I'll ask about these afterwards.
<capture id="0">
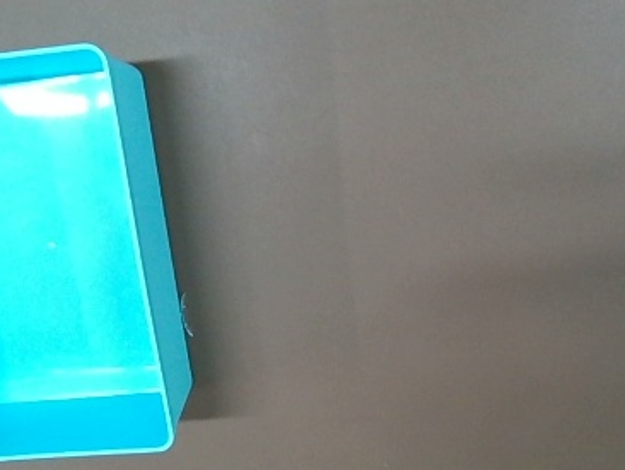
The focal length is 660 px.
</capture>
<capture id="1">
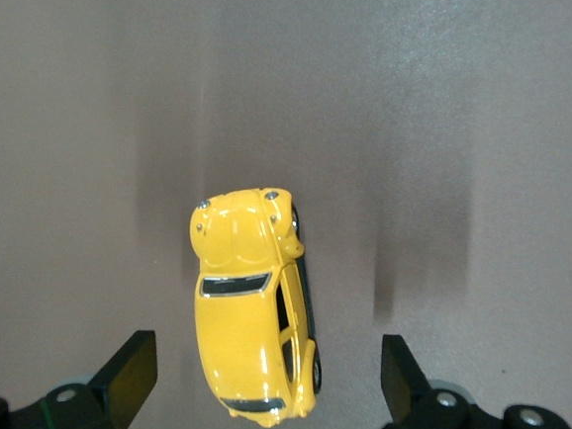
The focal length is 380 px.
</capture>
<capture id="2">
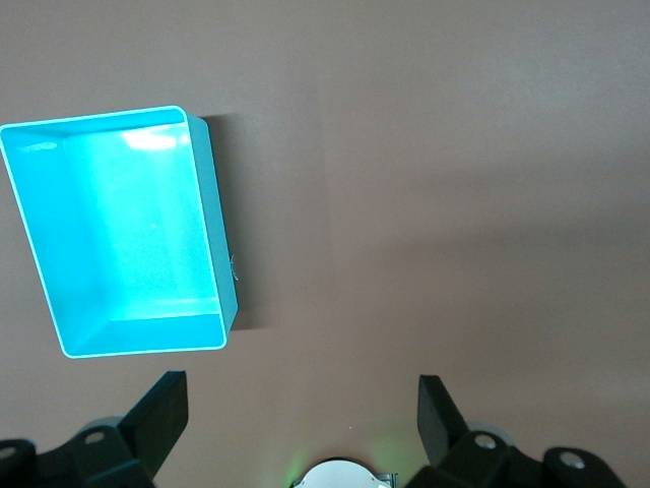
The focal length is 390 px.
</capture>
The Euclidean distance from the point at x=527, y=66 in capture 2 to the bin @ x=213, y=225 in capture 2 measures 18.9 in.
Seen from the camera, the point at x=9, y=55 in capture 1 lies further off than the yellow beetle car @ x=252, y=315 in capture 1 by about 2.5 in.
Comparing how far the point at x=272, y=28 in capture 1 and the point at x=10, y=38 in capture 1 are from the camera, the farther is the point at x=10, y=38 in capture 1.
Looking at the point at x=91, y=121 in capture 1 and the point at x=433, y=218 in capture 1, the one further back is the point at x=91, y=121 in capture 1.
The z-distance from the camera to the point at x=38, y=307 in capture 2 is 25.6 in.
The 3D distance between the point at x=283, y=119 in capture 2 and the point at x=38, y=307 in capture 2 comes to 20.3 in.
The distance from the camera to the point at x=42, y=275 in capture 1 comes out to 8.6 in.
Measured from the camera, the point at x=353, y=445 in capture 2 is 27.4 in away.
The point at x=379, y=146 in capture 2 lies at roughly 22.2 in from the camera.
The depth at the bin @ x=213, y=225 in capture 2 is 21.6 in.
